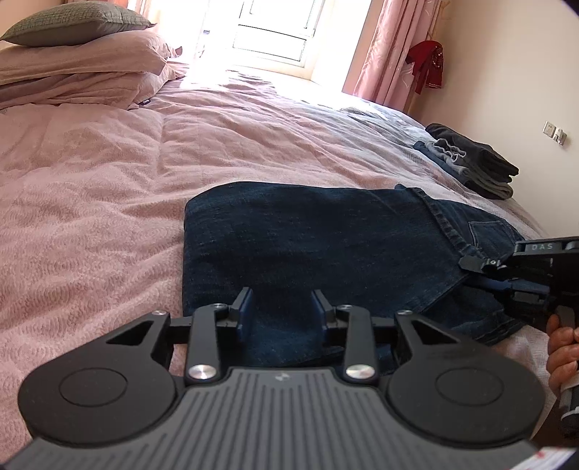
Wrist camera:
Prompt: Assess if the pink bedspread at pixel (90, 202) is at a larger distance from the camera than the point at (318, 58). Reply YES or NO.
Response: NO

